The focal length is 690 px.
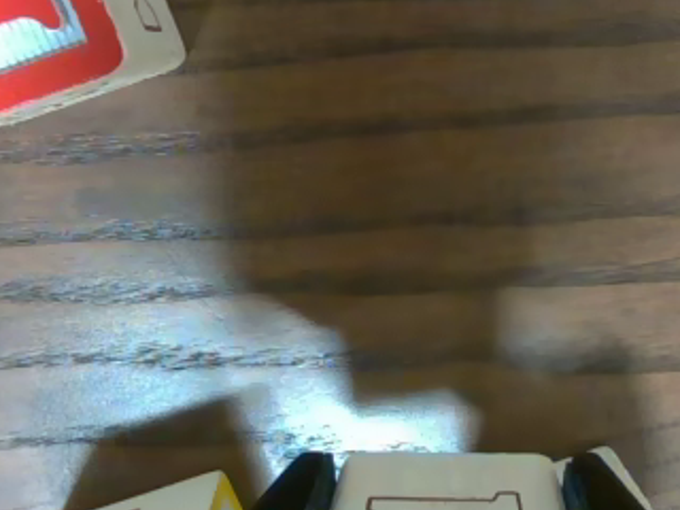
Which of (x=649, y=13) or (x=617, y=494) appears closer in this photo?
(x=617, y=494)

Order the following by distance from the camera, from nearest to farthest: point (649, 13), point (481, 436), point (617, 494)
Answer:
point (617, 494)
point (649, 13)
point (481, 436)

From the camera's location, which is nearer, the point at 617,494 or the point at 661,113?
the point at 617,494

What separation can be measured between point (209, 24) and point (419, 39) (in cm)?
3.1

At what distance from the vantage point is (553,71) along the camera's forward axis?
0.107m

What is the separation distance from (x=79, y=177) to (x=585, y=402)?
0.309 feet

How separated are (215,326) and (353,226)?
1.12 inches

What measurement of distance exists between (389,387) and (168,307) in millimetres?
40

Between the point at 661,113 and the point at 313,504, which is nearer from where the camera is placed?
the point at 313,504

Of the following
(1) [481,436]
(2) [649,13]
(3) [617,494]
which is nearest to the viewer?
(3) [617,494]

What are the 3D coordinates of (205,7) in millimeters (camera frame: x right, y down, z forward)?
(-19, -37, 105)

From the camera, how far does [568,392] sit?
12.3cm

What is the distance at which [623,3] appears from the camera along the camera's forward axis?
0.341ft

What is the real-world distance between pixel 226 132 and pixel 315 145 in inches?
0.54

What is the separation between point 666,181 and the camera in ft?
0.367

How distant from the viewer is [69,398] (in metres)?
0.123

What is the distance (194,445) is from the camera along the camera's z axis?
0.125 meters

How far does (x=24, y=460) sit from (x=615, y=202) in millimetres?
110

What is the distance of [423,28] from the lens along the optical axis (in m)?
0.106

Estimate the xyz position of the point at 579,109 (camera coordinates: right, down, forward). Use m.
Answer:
(0.039, -0.024, 0.109)

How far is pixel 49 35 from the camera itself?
0.256 feet

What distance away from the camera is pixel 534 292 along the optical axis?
11.7 cm

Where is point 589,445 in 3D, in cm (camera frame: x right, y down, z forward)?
(4.7, 3.6, 12.6)
